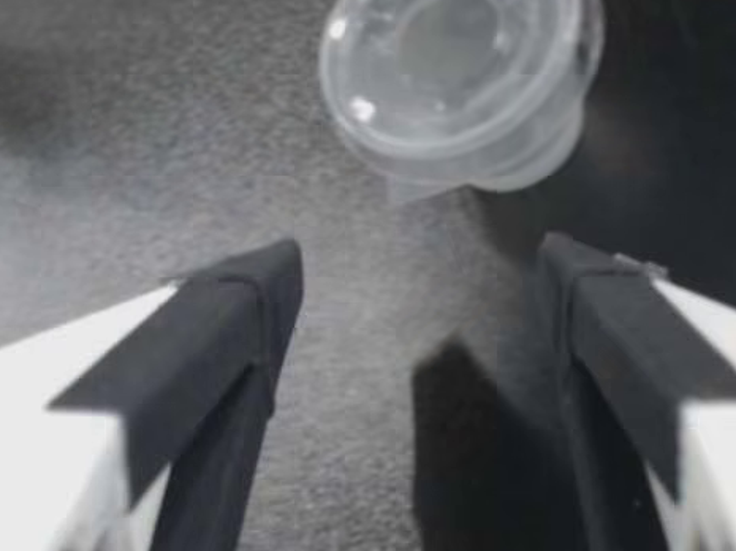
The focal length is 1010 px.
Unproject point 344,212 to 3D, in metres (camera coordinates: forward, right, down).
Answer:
(0.190, -0.004, -0.012)

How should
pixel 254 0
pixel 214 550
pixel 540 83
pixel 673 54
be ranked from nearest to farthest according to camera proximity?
pixel 214 550, pixel 540 83, pixel 673 54, pixel 254 0

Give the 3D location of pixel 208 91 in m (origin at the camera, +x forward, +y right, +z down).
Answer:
(0.216, -0.034, -0.040)

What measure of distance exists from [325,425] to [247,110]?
2.78 inches

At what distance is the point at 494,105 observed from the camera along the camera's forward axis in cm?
14.2

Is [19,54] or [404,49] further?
[19,54]

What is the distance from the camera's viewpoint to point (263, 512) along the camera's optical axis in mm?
178

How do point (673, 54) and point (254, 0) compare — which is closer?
point (673, 54)

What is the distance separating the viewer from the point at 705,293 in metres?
0.155

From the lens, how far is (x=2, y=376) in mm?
79

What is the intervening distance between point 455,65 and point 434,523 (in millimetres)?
73

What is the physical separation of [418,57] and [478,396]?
0.056m

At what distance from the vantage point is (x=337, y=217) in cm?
19.1

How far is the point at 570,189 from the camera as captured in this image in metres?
0.171

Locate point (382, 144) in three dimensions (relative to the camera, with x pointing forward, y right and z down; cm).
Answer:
(14.9, 0.2, -1.9)

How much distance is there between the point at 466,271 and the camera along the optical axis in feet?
0.575

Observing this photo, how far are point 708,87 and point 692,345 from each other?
0.319 feet

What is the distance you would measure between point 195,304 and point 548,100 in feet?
0.219

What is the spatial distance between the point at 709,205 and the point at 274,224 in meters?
0.082

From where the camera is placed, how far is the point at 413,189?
185 mm

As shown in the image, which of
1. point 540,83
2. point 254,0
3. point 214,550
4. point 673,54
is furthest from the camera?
point 254,0

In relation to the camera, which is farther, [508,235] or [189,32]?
[189,32]

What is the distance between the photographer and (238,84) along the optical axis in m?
0.213
